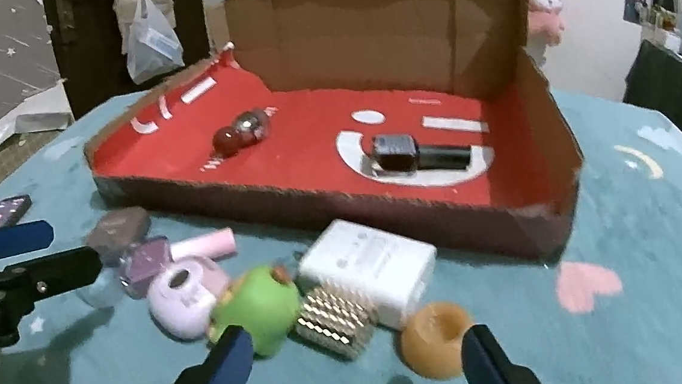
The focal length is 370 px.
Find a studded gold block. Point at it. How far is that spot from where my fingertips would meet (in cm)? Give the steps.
Where the fingertips would meet: at (358, 336), depth ~ 12.9 cm
Studded gold block: at (337, 318), depth ~ 15.9 cm
Ahead = object depth - fingertip depth = 15.9 - 12.9 = 3.0 cm
Right of the fingertips ~ -0.9 cm
Down from the fingertips ~ 0.0 cm
Total distance = sqrt(ahead**2 + right**2 + down**2) = sqrt(3.0**2 + (-0.9)**2 + 0.0**2) = 3.1 cm
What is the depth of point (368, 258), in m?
0.182
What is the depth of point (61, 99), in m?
0.769
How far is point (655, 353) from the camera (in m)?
0.141
